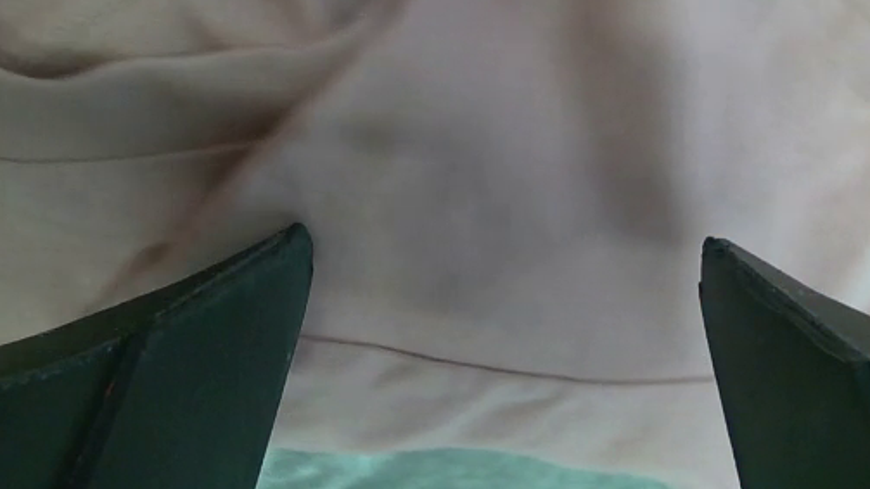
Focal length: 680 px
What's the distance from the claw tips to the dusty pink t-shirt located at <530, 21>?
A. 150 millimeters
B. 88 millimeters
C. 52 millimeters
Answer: C.
